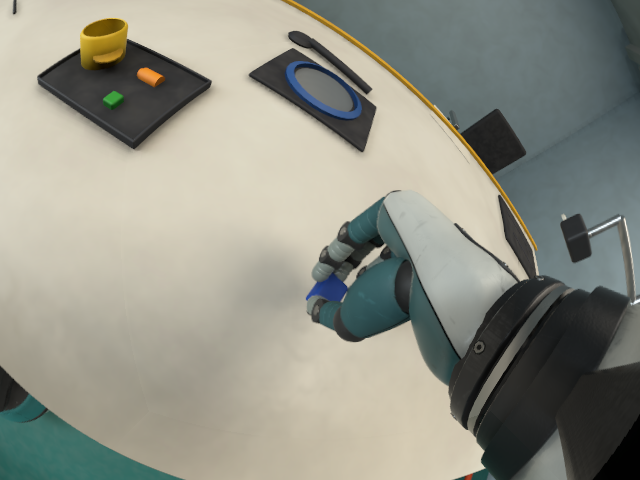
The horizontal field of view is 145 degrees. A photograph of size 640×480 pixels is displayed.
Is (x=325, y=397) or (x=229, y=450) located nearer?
(x=229, y=450)

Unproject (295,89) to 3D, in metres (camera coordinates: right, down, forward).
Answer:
(-0.038, -0.231, 0.341)

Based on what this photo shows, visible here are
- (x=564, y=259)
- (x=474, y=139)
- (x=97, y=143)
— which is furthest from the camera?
(x=564, y=259)

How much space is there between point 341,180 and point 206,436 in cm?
33.0

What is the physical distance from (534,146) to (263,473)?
455.8cm

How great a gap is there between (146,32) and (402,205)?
0.480 m

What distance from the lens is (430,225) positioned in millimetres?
98

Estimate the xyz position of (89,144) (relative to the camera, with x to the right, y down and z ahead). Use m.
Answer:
(-0.236, -0.098, 0.169)

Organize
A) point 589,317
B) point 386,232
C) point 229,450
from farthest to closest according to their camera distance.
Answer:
point 229,450, point 386,232, point 589,317

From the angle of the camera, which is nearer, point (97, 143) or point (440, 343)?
point (440, 343)

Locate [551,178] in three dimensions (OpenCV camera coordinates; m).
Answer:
(3.292, -0.875, 2.456)

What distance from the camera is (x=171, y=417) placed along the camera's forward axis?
14.1 centimetres

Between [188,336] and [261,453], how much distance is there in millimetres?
123

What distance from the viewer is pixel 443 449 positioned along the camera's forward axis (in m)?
0.262

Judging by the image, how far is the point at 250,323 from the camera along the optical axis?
20.8 centimetres

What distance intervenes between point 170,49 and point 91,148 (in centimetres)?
21.9

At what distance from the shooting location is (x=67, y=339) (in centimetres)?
11.6

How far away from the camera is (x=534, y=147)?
2747 mm

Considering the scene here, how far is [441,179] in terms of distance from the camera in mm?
532

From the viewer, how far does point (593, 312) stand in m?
0.031

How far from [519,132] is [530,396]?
428.1 centimetres

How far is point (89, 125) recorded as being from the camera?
0.172 m

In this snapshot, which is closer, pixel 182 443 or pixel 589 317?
pixel 589 317
